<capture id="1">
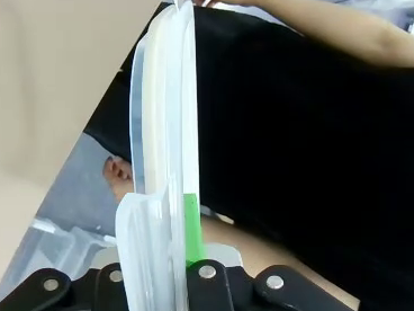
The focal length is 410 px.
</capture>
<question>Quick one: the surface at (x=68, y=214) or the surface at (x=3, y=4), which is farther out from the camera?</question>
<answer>The surface at (x=68, y=214).</answer>
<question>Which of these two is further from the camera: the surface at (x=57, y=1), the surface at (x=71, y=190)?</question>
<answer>The surface at (x=71, y=190).</answer>
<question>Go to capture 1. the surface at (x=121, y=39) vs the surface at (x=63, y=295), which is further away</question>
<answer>The surface at (x=121, y=39).</answer>
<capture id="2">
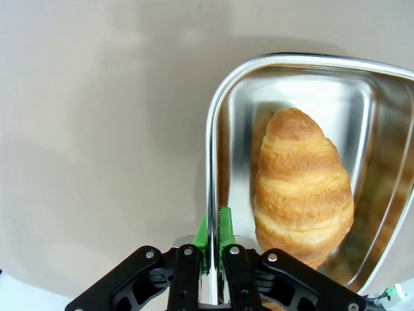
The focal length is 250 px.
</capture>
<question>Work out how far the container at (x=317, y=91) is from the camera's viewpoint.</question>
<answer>Approximately 15.5cm.</answer>
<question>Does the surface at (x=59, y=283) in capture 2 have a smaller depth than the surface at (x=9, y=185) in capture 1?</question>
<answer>Yes.</answer>
